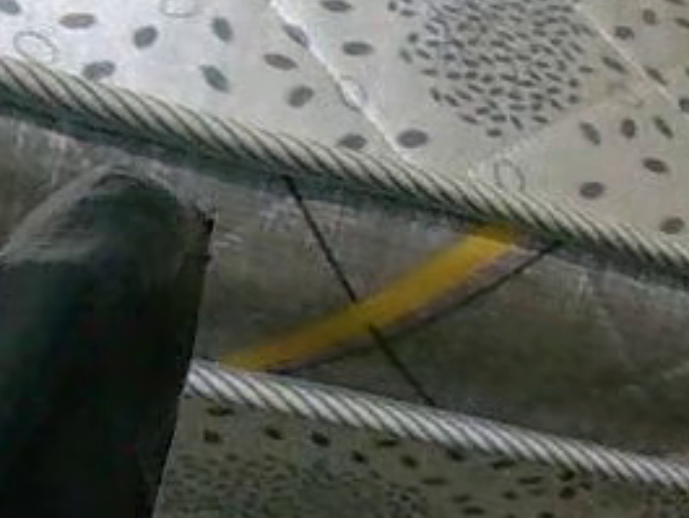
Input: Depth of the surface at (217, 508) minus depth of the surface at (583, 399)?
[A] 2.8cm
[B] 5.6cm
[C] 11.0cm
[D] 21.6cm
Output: B
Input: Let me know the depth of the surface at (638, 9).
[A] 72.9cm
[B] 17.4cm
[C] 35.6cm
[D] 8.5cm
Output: C
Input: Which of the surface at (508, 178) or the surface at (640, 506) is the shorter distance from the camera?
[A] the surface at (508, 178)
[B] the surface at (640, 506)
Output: A
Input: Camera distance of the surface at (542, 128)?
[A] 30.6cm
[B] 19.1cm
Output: A
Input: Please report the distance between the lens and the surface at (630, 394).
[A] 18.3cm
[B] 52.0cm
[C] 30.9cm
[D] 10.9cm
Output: C
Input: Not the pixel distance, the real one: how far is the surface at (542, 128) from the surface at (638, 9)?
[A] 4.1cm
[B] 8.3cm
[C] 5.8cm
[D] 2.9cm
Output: B
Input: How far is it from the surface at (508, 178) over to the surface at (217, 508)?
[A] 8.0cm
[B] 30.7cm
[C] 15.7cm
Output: C
